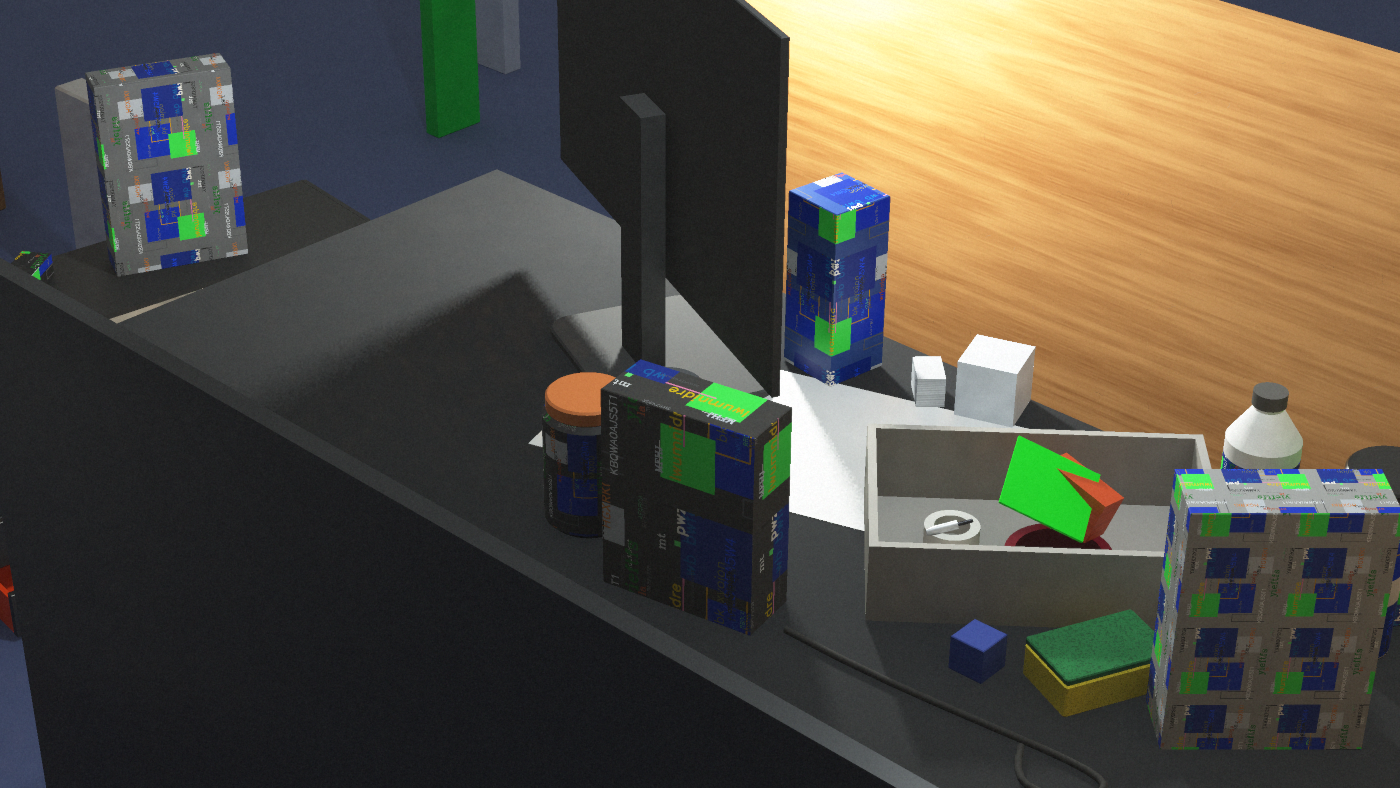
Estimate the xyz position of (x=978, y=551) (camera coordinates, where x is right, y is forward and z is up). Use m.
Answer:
(0.230, 1.989, -0.130)

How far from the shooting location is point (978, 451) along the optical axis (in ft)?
7.102

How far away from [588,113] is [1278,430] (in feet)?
2.624

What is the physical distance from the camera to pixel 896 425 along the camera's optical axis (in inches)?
85.14

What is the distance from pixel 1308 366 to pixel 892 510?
2.028 feet

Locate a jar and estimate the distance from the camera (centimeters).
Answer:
(573, 454), 208.8 centimeters

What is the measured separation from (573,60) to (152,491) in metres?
0.629

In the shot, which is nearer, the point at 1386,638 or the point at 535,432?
the point at 1386,638

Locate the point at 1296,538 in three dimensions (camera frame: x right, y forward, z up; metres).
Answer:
(0.443, 1.785, -0.107)

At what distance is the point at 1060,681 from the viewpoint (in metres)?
1.909

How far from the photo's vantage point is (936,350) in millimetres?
2924

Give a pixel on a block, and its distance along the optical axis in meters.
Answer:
(994, 380), 2.292 meters

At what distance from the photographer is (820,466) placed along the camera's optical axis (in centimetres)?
224.4

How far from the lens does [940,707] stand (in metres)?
1.923

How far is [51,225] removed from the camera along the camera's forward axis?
4.681m

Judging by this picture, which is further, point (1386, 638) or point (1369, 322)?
point (1369, 322)

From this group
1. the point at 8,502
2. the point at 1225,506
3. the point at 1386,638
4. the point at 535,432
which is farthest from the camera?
the point at 8,502

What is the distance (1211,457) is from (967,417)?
1.581ft

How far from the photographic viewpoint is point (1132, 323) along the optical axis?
2.696m
